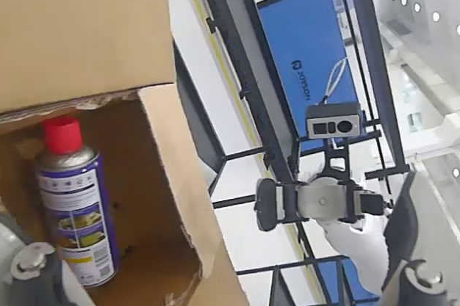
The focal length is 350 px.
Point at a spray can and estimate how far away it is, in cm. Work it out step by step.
Pixel: (76, 198)
Opposite edges: (45, 208), (107, 195)
Apparent span = √((107 - 45)² + (208 - 195)²) = 63 px
Physical span ≈ 6.1 cm
Depth = focal length · physical span / apparent span = 350 · 6.1 / 63 = 33.9 cm
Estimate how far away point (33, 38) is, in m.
0.23
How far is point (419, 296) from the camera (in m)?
0.07
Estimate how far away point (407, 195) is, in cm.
10.9
